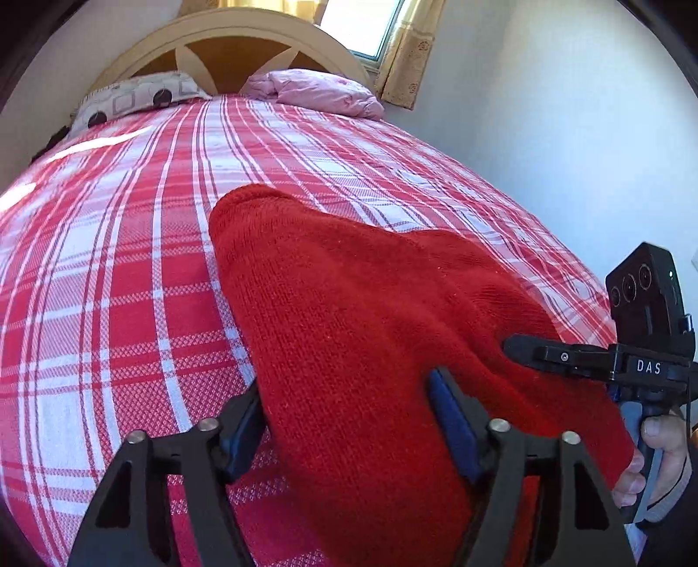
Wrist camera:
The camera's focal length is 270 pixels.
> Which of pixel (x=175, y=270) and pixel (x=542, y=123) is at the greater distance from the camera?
pixel (x=542, y=123)
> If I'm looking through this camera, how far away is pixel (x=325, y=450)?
0.074 metres
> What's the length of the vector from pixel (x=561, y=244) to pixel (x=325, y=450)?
0.807 metres
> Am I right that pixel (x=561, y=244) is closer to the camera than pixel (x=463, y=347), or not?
no
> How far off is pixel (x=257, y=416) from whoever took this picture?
0.083 metres
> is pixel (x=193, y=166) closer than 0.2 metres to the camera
no
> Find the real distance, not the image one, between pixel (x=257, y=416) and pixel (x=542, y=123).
1.944 metres
